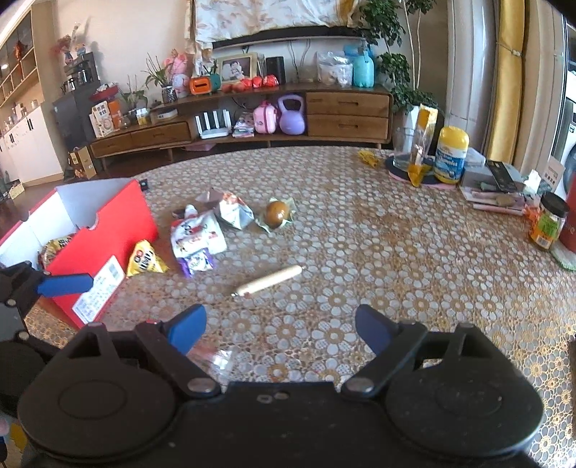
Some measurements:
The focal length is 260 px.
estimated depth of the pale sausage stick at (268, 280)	30.7 cm
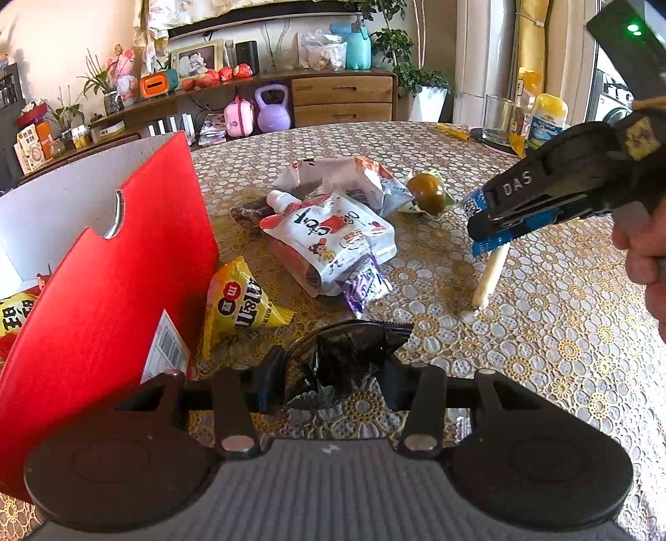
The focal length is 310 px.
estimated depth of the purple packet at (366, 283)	19.3 cm
